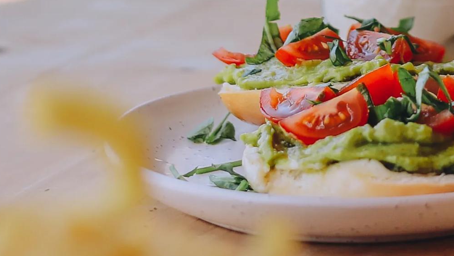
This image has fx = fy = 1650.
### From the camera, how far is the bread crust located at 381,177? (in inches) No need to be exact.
About 22 in

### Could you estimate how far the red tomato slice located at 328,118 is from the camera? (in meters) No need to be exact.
About 0.58 m

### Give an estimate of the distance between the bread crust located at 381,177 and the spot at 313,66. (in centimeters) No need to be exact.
About 10 cm

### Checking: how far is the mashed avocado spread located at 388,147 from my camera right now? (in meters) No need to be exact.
About 0.56 m

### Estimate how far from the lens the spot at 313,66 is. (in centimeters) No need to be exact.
About 66 cm

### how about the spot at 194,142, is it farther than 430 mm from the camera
Yes

